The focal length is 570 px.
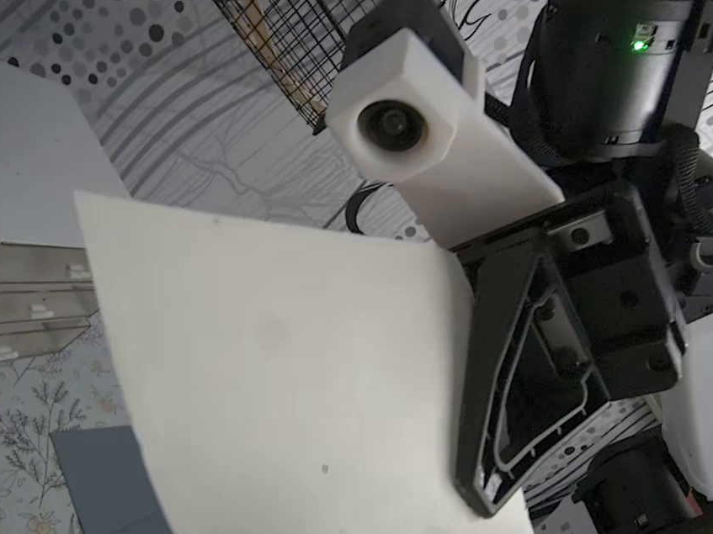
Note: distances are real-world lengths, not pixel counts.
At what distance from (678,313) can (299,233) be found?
144 millimetres

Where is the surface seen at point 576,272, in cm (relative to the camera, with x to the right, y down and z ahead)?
(7.8, 0.2, 19.8)

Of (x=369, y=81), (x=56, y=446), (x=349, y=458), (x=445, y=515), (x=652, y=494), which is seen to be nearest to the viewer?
(x=349, y=458)

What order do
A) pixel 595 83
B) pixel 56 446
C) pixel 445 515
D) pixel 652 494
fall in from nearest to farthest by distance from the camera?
pixel 445 515, pixel 595 83, pixel 652 494, pixel 56 446

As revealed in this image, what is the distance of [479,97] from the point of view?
189 mm

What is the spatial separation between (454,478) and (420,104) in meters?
0.099

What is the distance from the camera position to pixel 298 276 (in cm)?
13.2

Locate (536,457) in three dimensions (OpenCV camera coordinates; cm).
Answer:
(5.7, 5.6, 17.0)

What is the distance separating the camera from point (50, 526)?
436 millimetres

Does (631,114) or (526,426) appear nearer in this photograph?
(526,426)

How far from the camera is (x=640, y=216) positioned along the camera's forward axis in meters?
0.187

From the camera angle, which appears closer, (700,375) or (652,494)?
(700,375)

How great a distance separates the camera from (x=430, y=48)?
178 mm

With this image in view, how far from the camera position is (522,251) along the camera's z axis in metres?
0.186

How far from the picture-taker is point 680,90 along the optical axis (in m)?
0.239

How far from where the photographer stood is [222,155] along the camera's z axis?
0.671 meters

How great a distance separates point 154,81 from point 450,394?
1.906 ft

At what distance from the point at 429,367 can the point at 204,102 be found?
558 millimetres

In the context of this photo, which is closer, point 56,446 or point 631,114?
point 631,114

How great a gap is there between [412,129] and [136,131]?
0.556 metres

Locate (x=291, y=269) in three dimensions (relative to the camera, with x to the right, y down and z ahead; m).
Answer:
(-0.014, 0.001, 0.131)

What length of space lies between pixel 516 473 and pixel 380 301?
2.57 inches

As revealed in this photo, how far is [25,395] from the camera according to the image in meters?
0.489
